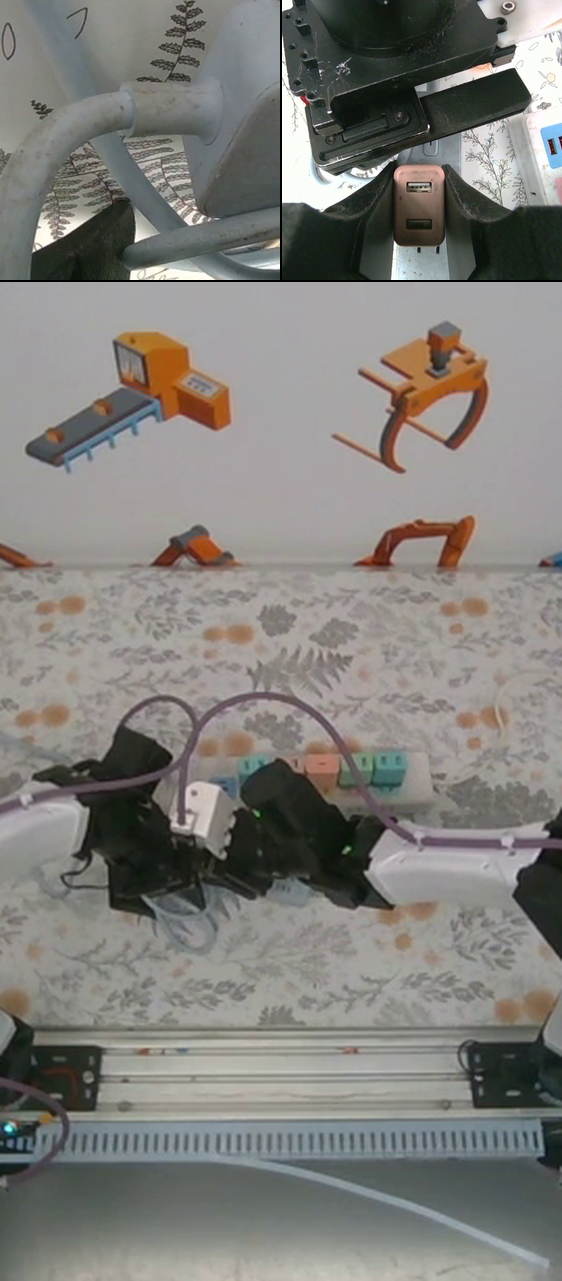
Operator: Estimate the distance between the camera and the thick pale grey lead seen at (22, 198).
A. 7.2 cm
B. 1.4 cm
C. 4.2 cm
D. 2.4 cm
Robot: A. 7.2 cm
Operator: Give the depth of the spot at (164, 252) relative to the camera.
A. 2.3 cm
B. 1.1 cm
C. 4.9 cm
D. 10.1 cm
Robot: D. 10.1 cm
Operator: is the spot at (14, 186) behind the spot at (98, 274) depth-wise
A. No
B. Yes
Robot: A. No
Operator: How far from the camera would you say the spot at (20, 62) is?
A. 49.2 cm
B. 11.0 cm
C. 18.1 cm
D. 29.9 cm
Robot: B. 11.0 cm
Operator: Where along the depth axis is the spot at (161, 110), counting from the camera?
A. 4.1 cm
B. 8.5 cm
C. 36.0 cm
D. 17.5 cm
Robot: B. 8.5 cm
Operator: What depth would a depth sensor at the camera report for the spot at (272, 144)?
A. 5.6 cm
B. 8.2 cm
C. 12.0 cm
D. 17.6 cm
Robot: B. 8.2 cm
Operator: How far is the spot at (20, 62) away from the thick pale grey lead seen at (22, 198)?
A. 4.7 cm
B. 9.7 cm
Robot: A. 4.7 cm
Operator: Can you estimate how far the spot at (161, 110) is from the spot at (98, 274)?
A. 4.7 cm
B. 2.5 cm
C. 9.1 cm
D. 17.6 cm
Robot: A. 4.7 cm
